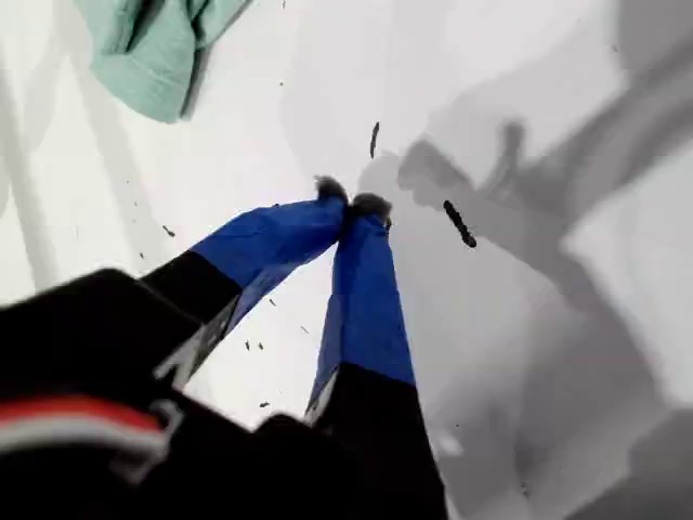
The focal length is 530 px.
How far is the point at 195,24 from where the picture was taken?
0.710 ft

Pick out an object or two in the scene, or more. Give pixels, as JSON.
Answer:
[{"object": "shirt", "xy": [146, 49]}]

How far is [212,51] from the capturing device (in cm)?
21.9

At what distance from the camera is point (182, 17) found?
21.2 cm
